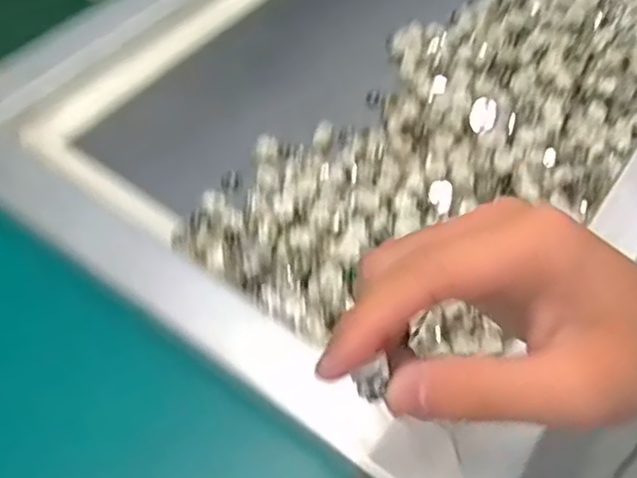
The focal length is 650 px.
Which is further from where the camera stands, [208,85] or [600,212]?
[208,85]

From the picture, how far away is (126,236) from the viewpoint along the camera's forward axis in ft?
1.211

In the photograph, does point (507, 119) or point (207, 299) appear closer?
point (207, 299)

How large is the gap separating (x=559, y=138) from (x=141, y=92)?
29.4cm

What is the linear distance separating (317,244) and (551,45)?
24.9 cm

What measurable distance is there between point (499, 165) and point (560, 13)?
0.165 meters

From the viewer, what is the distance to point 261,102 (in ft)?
1.635

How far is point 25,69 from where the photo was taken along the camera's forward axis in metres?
0.460

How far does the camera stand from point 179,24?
50.3cm

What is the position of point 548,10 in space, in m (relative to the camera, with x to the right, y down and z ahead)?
(0.187, -0.186, 0.519)

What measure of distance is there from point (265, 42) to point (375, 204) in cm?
18.4

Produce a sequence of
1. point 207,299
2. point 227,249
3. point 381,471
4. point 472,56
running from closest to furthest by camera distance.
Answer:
point 381,471, point 207,299, point 227,249, point 472,56

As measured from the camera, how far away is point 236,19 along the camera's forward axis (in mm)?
502

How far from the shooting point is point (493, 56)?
1.580 ft

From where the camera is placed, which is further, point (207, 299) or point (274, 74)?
point (274, 74)

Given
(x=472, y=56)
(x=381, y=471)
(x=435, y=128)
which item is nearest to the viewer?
(x=381, y=471)

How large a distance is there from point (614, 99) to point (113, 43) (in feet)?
1.191

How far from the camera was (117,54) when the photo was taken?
0.484m

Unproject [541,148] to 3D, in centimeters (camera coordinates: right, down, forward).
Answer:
(14.9, -6.1, 42.3)

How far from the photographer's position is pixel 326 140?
440 mm

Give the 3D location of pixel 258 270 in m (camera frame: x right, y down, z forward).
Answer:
(-0.035, 0.019, 0.385)

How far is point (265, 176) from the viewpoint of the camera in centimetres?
42.8

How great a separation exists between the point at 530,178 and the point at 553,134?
0.043 meters
